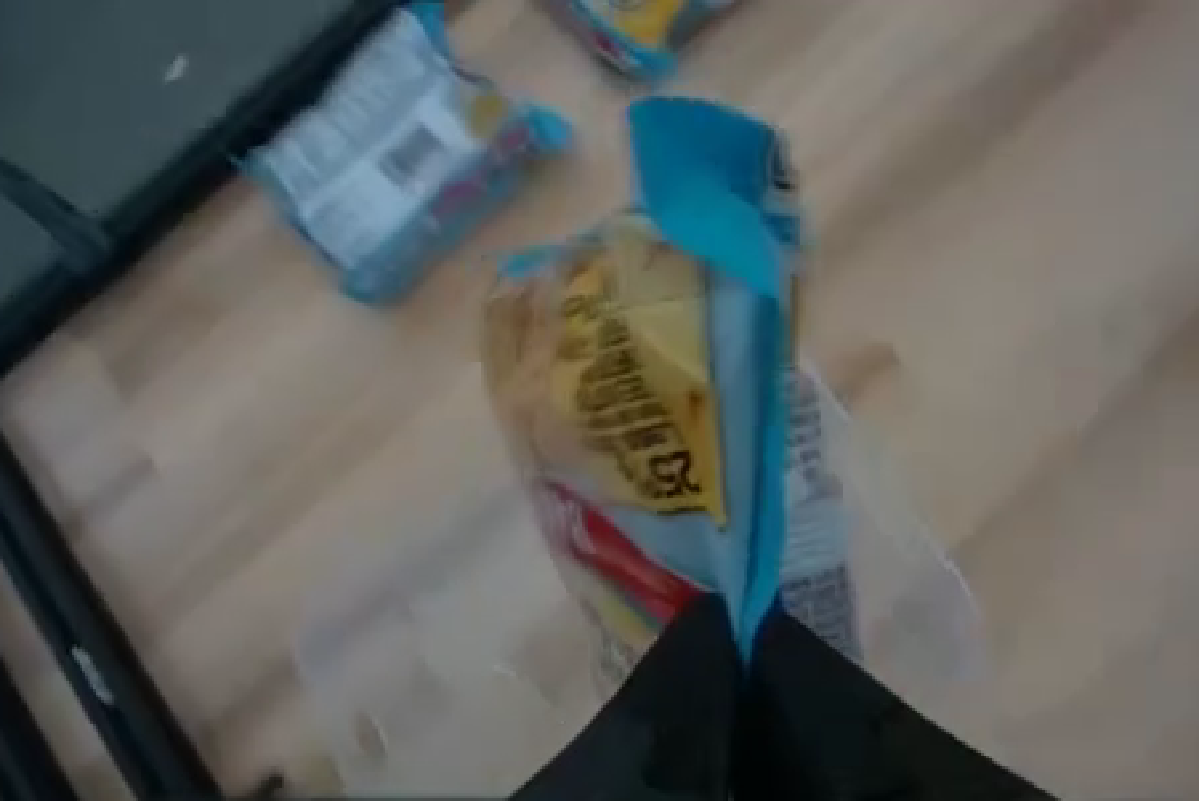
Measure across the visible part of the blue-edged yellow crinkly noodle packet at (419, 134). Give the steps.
Real size ≈ 10.4 cm
Edge pixels: (308, 237), (482, 77)
Apparent size = √((482 - 308)² + (237 - 77)²) = 236 px
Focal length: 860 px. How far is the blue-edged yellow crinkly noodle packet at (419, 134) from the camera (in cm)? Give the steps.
Depth = focal length · real size / apparent size = 860 · 10.4 / 236 = 37.9 cm
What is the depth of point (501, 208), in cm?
40.3
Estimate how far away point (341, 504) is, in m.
0.375
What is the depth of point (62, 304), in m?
0.409
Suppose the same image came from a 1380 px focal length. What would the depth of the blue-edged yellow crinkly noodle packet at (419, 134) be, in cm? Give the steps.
Depth = focal length · real size / apparent size = 1380 · 10.4 / 236 = 60.8 cm
